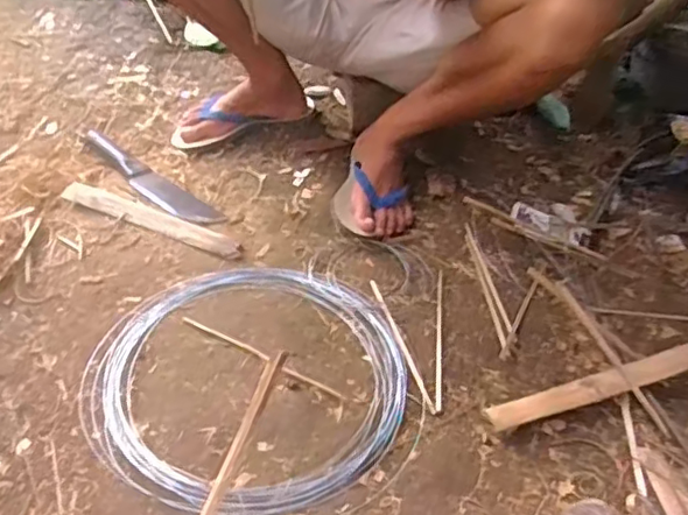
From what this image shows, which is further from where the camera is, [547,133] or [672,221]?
[547,133]

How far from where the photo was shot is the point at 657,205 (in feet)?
3.876

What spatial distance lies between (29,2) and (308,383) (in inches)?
43.02

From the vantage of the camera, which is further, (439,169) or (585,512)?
(439,169)

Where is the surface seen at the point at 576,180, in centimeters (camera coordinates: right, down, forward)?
(41.9, -14.0, 123.2)

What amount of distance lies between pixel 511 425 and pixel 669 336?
31.3 centimetres

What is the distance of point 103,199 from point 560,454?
760 mm

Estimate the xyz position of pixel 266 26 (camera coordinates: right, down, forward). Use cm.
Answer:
(-11.5, -34.5, 101.8)

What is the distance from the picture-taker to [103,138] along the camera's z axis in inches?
47.11

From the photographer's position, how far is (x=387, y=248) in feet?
3.344

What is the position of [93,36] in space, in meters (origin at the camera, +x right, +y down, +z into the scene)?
(-0.500, -0.442, 1.367)

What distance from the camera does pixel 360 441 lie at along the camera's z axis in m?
0.799

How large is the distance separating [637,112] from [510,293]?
58.0cm

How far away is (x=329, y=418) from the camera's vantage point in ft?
2.672

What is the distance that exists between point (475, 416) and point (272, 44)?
0.628 metres

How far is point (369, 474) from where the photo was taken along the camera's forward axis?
771 millimetres

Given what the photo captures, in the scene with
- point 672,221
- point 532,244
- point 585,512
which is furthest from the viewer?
point 672,221

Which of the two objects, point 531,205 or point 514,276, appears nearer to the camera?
point 514,276

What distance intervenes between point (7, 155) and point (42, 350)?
1.419 feet

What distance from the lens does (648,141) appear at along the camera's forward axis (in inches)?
51.21

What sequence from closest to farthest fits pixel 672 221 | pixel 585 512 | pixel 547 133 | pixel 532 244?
pixel 585 512
pixel 532 244
pixel 672 221
pixel 547 133

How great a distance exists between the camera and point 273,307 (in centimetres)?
93.1

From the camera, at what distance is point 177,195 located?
109.6 cm
